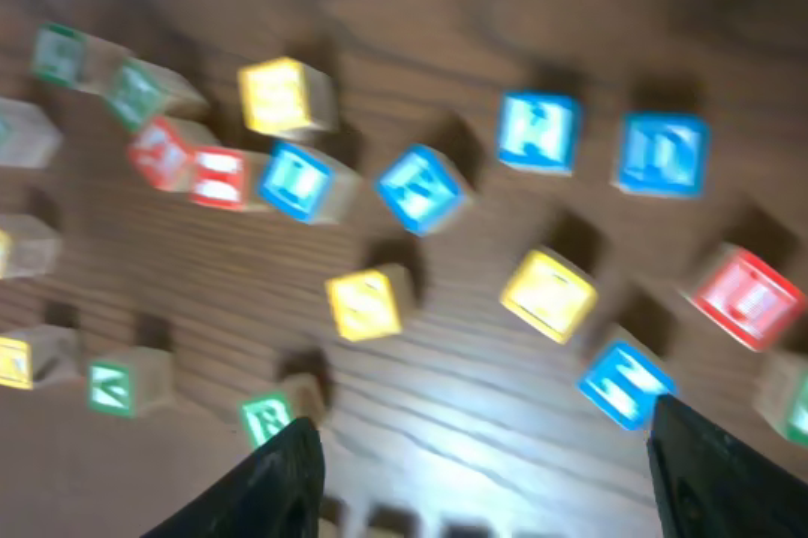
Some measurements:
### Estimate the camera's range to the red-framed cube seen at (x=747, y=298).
19.5 cm

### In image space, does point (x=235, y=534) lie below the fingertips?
yes

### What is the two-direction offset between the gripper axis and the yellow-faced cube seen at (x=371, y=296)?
4.8 cm left; 3.9 cm down

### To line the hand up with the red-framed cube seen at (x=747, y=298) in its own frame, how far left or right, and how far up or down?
11.1 cm right; 2.2 cm down

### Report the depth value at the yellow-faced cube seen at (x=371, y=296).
23.3 cm

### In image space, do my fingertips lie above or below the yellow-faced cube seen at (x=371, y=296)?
below

